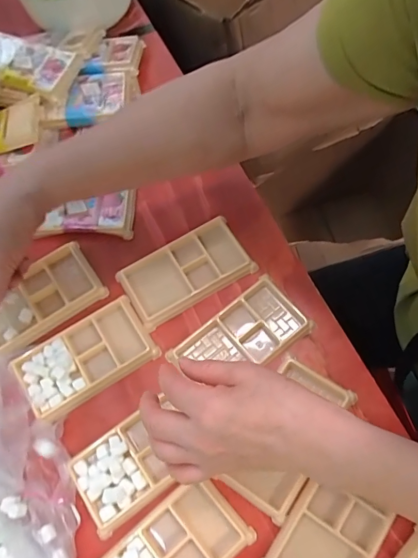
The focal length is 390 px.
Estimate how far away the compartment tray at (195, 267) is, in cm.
42.6
